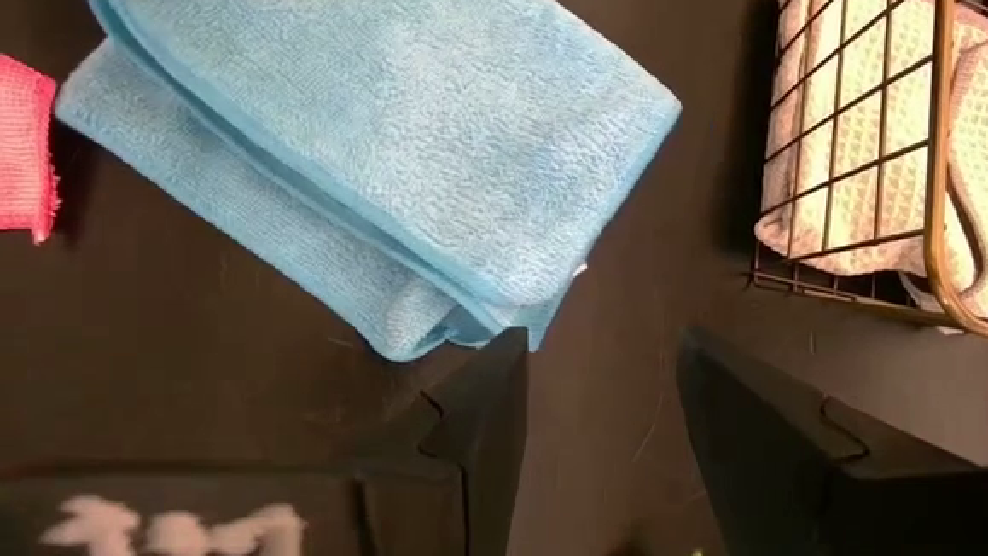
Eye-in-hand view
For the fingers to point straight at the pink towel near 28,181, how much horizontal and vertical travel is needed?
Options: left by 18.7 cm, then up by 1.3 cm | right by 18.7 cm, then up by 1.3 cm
left by 18.7 cm, then up by 1.3 cm
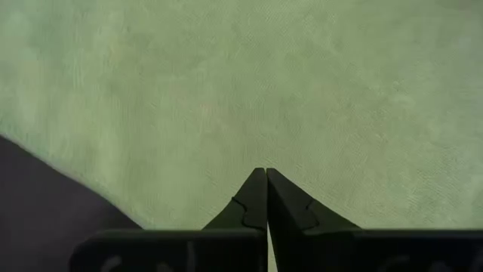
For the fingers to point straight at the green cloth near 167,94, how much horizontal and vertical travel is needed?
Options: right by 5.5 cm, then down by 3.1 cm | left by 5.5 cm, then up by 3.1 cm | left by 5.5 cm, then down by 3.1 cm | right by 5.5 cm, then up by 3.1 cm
left by 5.5 cm, then up by 3.1 cm
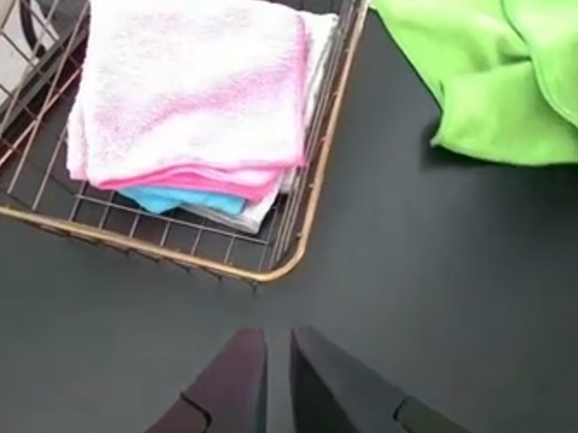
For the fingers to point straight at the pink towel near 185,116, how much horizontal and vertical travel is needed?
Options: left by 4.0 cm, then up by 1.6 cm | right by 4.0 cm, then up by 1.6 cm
left by 4.0 cm, then up by 1.6 cm
